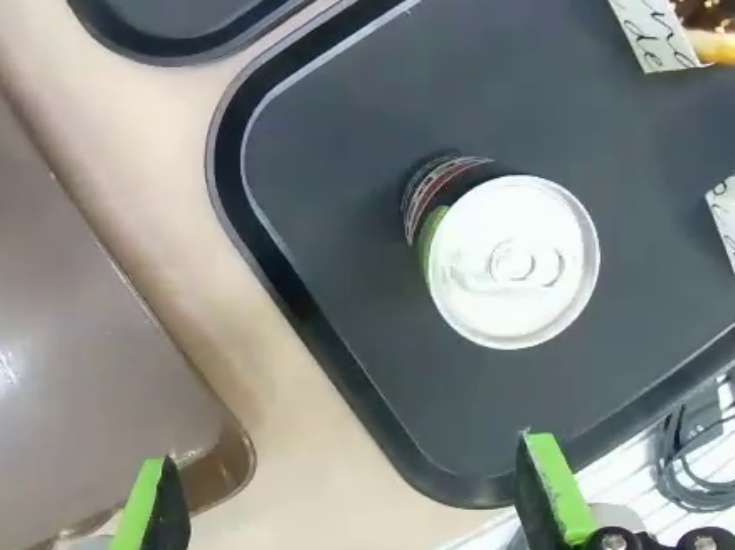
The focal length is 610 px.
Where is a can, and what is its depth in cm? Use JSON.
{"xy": [503, 243], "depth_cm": 17.1}
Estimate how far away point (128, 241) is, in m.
0.293
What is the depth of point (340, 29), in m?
0.259
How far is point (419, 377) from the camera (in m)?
0.309
